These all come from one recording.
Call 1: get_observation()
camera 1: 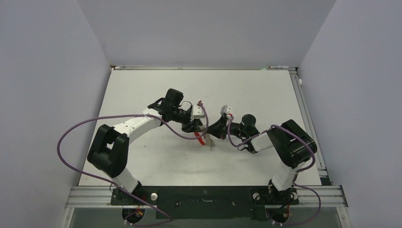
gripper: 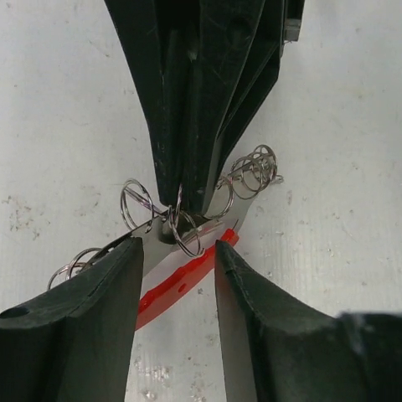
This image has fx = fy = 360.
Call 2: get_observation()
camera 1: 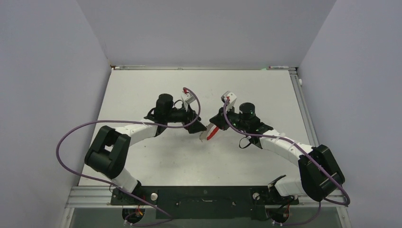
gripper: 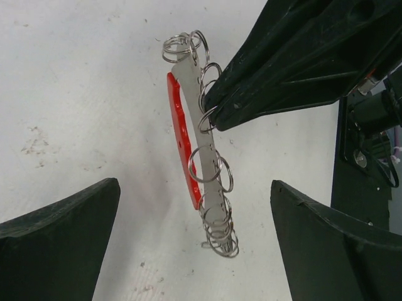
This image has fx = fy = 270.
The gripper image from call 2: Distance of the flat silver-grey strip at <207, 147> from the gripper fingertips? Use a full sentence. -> From the fingertips, the distance to the flat silver-grey strip at <207, 147> comes to 2.2 centimeters.
